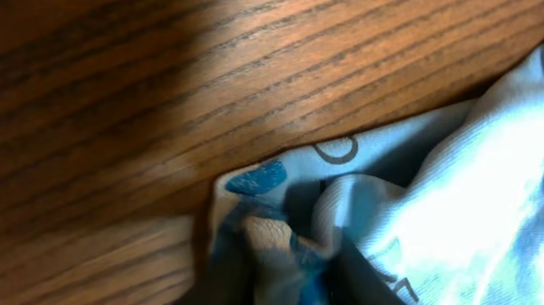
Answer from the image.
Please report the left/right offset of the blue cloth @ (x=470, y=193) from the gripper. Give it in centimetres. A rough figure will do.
5 cm right
